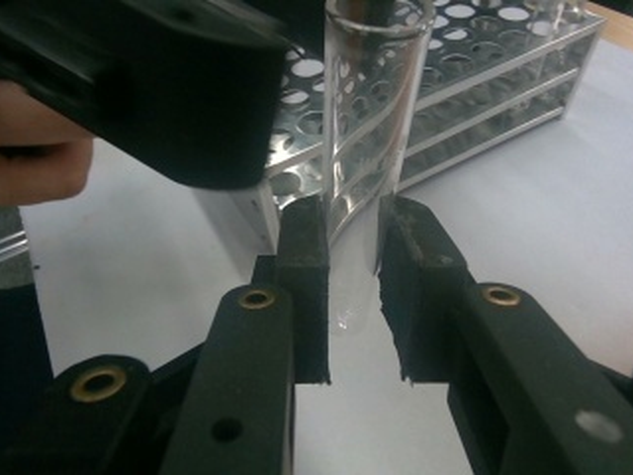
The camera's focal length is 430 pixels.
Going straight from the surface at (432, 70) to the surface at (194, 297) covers 184 mm.
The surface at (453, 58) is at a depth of 246 mm.
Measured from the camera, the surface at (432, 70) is 239 mm away.
